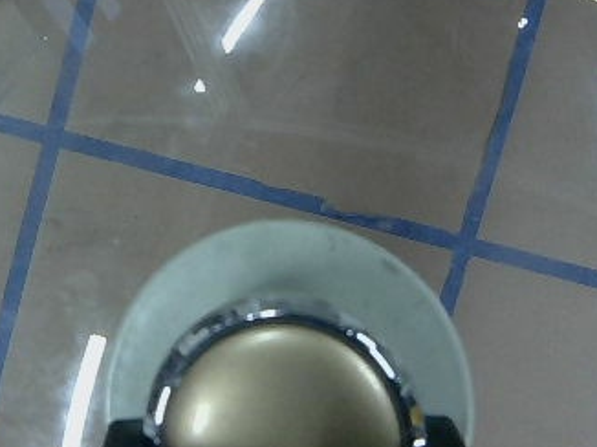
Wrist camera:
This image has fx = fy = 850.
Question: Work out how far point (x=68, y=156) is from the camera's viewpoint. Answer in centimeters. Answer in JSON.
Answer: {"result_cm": 40.8}

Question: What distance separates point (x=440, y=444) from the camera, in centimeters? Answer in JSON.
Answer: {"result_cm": 14.9}

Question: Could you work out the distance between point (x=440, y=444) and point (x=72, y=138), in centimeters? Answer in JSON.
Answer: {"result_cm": 29.8}

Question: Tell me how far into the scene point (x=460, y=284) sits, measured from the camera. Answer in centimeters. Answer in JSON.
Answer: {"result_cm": 49.2}

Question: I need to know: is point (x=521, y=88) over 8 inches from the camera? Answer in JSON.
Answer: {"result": true}

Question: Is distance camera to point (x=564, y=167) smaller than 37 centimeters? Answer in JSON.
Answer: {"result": false}

